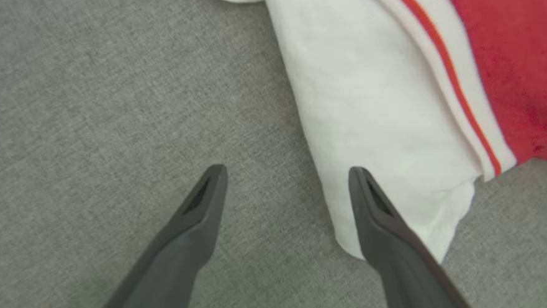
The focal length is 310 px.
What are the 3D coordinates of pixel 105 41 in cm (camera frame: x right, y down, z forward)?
(-7.4, -5.0, 13.5)

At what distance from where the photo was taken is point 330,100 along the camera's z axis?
0.376 feet

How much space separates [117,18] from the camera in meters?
0.137

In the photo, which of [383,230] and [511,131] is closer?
[383,230]

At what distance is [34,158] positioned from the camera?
0.126 meters

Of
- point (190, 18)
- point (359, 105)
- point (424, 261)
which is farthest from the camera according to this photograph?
point (190, 18)

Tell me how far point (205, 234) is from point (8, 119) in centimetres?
11.1

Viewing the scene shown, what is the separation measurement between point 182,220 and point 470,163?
0.119 m

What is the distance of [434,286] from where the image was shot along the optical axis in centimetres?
6.1

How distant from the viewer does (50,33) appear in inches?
5.28

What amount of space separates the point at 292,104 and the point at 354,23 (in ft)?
0.140

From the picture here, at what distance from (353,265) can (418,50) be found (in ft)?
0.306

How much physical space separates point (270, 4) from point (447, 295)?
109 mm

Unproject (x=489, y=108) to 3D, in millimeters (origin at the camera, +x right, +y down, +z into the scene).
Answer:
(92, -19, 125)

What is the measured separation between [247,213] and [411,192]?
0.068 m

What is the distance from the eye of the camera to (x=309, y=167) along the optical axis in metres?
0.135

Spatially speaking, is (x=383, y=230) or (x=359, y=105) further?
(x=359, y=105)

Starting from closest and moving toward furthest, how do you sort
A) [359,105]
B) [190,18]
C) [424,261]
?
1. [424,261]
2. [359,105]
3. [190,18]

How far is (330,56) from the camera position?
113 millimetres

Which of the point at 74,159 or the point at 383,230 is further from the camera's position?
the point at 74,159

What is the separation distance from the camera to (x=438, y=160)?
123 millimetres

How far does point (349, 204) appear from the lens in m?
0.119

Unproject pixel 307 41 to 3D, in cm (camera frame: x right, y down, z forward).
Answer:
(1.3, -4.2, 11.2)
